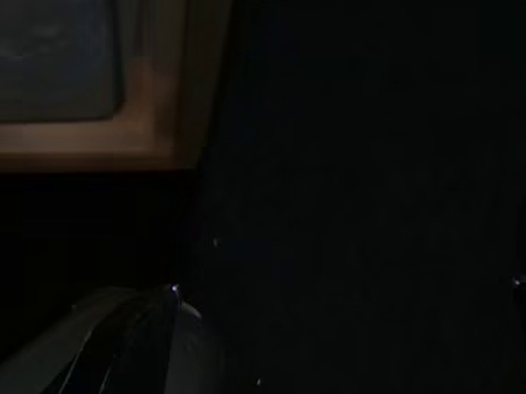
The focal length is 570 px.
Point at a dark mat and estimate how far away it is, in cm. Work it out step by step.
Pixel: (381, 229)
Edge pixels: (190, 234), (518, 273)
Apparent size = √((518 − 190)² + (273 − 234)²) = 330 px
Physical size ≈ 24.9 cm
Depth = focal length × physical size ÷ apparent size = 570 × 24.9 ÷ 330 = 43.0 cm
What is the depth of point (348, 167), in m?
0.422
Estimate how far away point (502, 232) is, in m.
0.445
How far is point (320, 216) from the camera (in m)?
0.405
